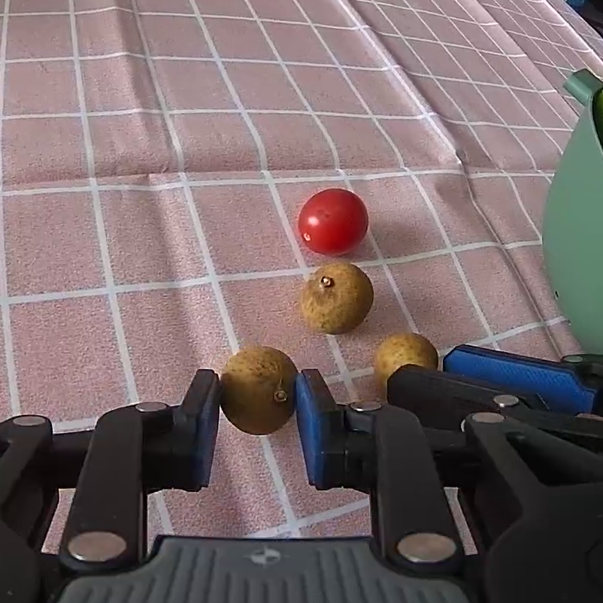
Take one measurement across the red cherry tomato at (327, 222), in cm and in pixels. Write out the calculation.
Physical size ≈ 3.0 cm
Opposite edges: (297, 222), (368, 222)
Size in pixels = 368 - 297 = 71 px
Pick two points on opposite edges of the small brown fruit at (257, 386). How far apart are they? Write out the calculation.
Physical size ≈ 2.4 cm
Opposite edges: (254, 434), (260, 347)
Size in pixels = sqrt((260 - 254)^2 + (434 - 347)^2) = 87 px
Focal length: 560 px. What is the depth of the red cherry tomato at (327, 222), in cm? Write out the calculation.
Depth = focal length * physical size / size in pixels = 560 * 3.0 / 71 = 23.7 cm
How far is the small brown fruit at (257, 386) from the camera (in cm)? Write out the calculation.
Depth = focal length * physical size / size in pixels = 560 * 2.4 / 87 = 15.4 cm
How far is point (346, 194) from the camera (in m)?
0.23
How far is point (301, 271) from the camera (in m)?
0.23
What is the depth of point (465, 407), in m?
0.15
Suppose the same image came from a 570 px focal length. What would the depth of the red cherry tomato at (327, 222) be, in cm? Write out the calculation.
Depth = focal length * physical size / size in pixels = 570 * 3.0 / 71 = 24.1 cm
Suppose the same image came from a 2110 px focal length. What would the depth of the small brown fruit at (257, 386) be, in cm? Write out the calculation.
Depth = focal length * physical size / size in pixels = 2110 * 2.4 / 87 = 58.2 cm
